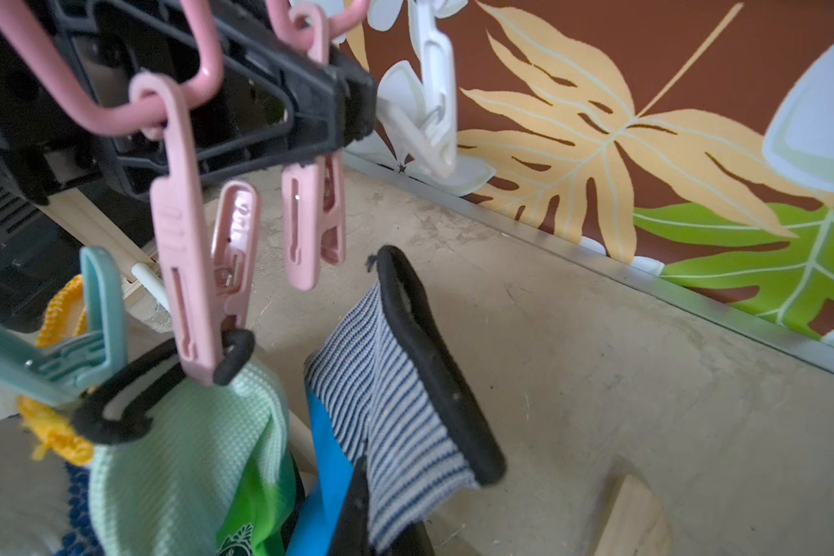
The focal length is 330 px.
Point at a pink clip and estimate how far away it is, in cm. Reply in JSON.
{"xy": [207, 276], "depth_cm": 8.1}
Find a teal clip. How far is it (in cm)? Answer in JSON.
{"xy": [52, 372], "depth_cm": 8.3}
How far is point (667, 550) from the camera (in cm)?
18.7
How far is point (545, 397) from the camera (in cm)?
23.6
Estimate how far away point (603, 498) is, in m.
0.203
